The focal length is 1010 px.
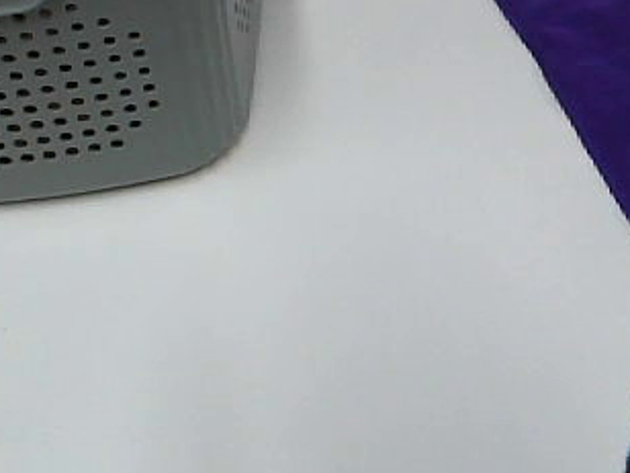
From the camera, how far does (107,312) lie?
1.467ft

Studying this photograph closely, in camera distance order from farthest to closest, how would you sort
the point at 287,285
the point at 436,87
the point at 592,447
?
the point at 436,87 > the point at 287,285 > the point at 592,447

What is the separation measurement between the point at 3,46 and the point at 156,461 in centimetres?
17.7

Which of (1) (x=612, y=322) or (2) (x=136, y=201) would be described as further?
(2) (x=136, y=201)

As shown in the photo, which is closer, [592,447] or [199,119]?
[592,447]

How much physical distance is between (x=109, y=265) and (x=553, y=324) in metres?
0.20

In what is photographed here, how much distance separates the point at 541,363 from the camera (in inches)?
16.39

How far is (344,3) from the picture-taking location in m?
0.56

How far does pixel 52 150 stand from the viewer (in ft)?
1.48

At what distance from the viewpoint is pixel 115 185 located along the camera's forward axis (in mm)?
479

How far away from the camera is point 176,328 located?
1.439 feet

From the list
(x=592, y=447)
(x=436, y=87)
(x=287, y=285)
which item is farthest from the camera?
(x=436, y=87)

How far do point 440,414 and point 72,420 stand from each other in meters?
0.15

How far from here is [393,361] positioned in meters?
0.42

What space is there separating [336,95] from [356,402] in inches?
6.79

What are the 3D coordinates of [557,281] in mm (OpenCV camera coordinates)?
(101, 18, 439)

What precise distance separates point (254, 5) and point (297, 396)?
8.56 inches

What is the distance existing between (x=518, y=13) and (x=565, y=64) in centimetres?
4.5

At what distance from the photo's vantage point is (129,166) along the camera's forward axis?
46.9 centimetres

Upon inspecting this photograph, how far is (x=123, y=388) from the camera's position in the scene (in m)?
0.42

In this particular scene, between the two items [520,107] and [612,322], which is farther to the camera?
[520,107]

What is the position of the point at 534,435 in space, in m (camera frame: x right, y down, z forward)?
(0.082, 0.074, 0.398)

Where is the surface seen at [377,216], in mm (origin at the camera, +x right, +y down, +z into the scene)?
(28, -10, 467)
